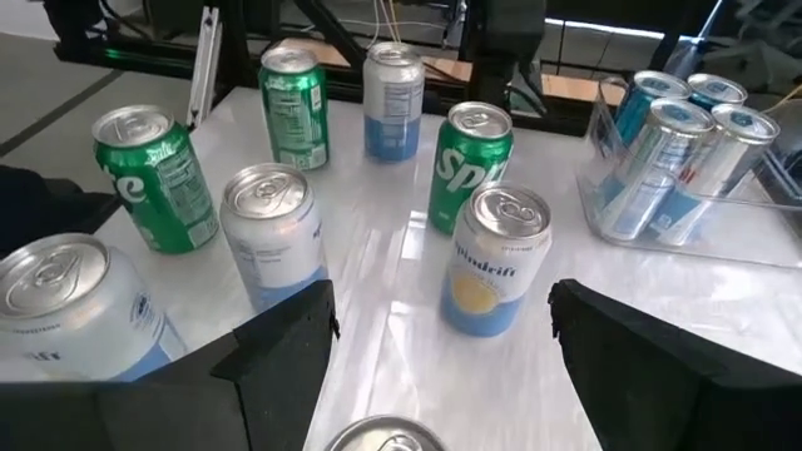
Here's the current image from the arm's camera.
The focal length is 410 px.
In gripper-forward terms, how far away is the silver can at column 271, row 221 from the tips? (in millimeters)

138 millimeters along the approach axis.

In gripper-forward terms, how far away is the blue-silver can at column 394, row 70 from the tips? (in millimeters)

341 millimeters along the approach axis.

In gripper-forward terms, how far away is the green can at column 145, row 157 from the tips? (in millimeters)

197 millimeters along the approach axis.

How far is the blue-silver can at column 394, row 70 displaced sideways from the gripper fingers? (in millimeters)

I'd say 27 millimeters left.

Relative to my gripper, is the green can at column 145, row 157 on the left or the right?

It's left for the green can at column 145, row 157.

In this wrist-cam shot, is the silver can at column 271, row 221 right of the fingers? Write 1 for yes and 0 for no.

0

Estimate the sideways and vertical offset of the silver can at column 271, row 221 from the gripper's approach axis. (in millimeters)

It's 95 millimeters left and 28 millimeters down in the gripper's frame.

